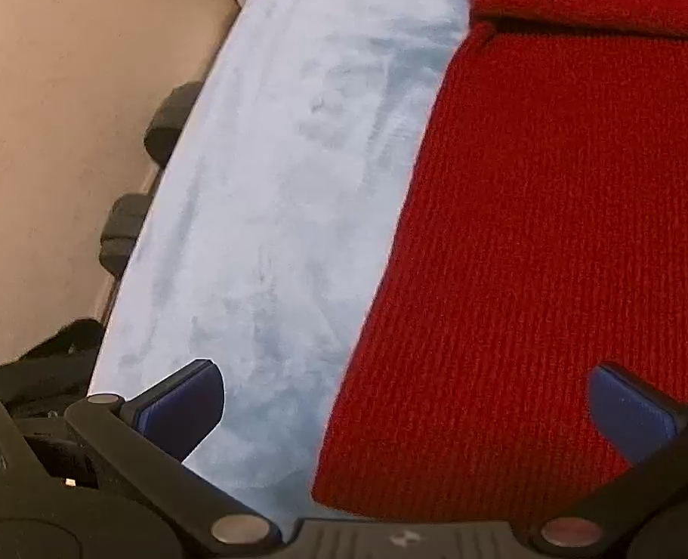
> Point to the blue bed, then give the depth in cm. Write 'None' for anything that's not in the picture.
(305, 118), 44.2 cm
